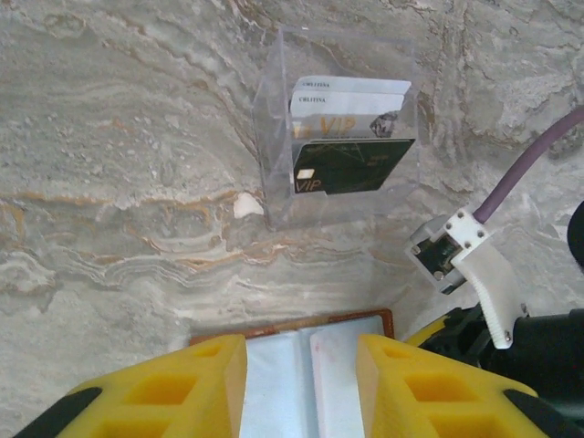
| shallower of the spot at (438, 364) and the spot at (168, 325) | the spot at (438, 364) |
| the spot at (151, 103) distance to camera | 23.6 centimetres |
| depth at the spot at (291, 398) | 24.0 centimetres |
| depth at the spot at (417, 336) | 26.1 centimetres |
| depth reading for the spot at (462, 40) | 36.4 centimetres |
